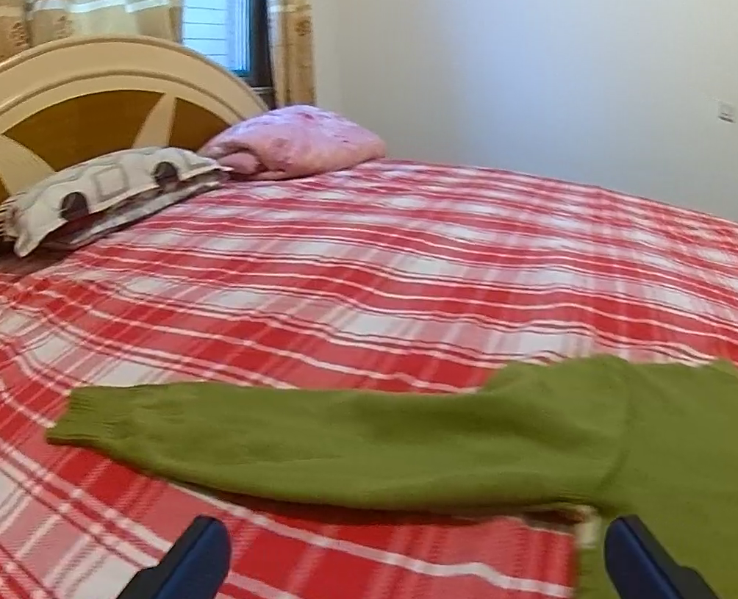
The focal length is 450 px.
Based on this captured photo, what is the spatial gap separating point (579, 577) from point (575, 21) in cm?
234.9

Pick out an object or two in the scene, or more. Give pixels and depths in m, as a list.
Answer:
- green knit sweater (684, 447): 0.242 m
- patterned pillow (97, 198): 0.811 m
- bed (353, 300): 0.487 m
- pink folded blanket (296, 142): 1.269 m

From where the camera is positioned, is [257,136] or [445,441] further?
[257,136]

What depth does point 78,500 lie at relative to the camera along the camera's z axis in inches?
8.76

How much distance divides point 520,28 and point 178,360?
7.274ft

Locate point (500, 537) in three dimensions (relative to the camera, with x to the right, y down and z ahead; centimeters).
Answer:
(6.7, 12.1, 20.0)

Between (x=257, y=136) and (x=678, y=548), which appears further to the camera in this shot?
(x=257, y=136)

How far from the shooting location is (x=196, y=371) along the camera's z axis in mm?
363

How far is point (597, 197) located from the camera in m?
1.074

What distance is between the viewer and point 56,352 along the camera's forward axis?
41.2 centimetres

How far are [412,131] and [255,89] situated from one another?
0.871 meters

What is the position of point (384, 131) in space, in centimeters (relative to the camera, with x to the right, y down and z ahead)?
(6.6, -91.1, 230.2)

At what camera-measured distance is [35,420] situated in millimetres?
302

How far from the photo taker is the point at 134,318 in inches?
18.45

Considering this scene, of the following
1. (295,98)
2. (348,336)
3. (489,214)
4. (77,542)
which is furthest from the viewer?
(295,98)

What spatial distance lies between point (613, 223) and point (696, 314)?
0.433m

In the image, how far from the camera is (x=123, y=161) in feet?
2.945

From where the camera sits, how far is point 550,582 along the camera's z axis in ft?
0.563
